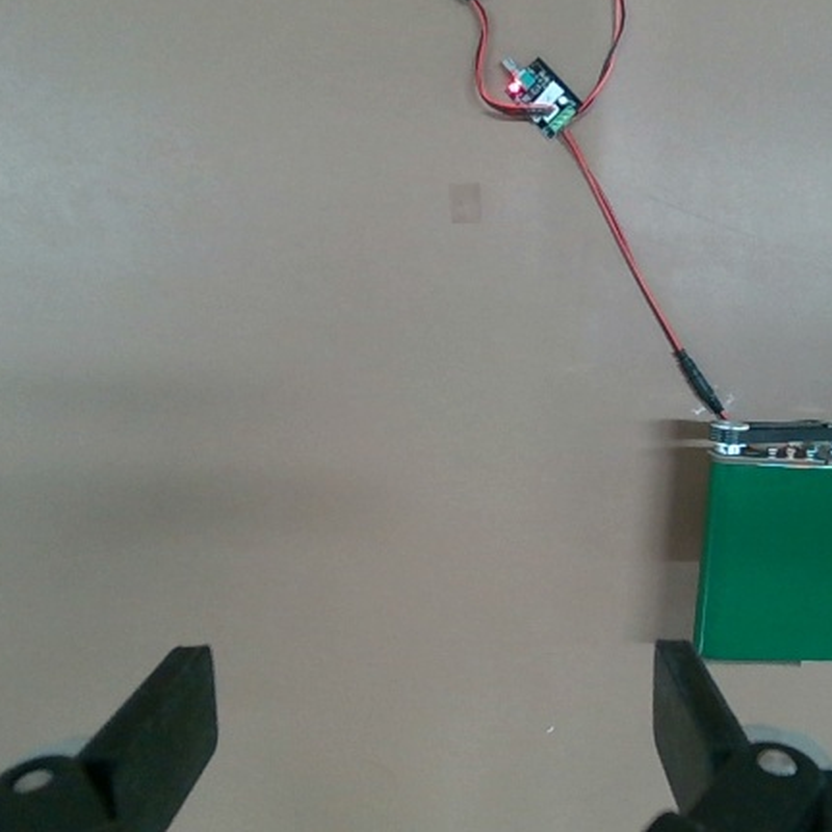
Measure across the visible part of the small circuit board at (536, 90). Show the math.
Real size ≈ 6.5 cm
Edges: (506, 60), (568, 122)
Apparent size = √((568 − 506)² + (122 − 60)²) = 88 px
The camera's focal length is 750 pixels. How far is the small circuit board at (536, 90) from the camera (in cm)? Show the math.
Depth = focal length × real size ÷ apparent size = 750 × 6.5 ÷ 88 = 55.4 cm
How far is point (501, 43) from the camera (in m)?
0.549
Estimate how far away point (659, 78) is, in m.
0.560
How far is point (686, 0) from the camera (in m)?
0.553
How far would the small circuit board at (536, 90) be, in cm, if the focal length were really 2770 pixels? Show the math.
Depth = focal length × real size ÷ apparent size = 2770 × 6.5 ÷ 88 = 204.6 cm
